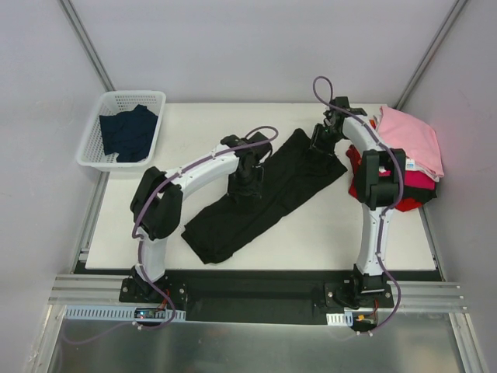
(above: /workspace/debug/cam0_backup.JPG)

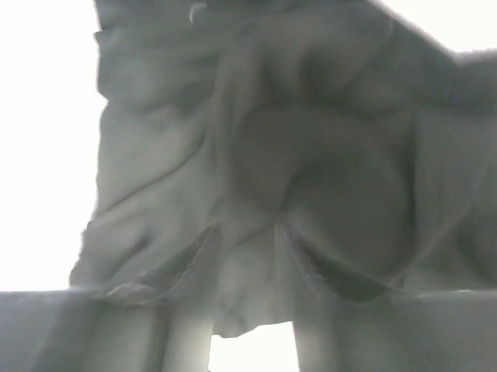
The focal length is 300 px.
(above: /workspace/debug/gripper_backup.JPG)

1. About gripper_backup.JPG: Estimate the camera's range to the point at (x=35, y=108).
23.8 centimetres from the camera.
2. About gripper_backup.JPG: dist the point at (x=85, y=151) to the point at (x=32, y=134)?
Approximately 6.9 centimetres.
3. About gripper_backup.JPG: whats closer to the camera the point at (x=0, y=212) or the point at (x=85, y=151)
The point at (x=85, y=151), by the look of it.
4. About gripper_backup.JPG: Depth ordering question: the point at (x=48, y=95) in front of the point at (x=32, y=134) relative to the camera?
yes
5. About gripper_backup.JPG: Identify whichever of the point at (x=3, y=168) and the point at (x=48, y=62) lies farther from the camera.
It would be the point at (x=3, y=168).
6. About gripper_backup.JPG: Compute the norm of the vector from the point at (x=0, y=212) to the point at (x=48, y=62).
Estimated: 29.8 centimetres.
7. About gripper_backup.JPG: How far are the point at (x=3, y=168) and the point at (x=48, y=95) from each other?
Estimated: 17.5 centimetres.
